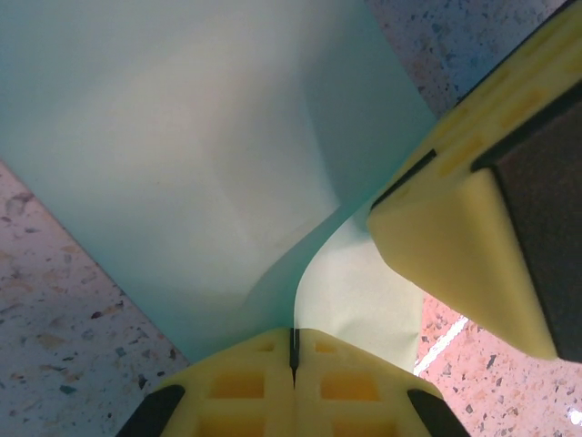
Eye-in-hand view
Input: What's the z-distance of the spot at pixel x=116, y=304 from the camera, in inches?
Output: 3.2 in
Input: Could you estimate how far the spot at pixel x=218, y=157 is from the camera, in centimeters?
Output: 8.7 cm
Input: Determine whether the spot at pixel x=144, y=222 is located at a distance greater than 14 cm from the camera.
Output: No
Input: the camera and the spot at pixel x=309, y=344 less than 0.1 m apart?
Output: Yes
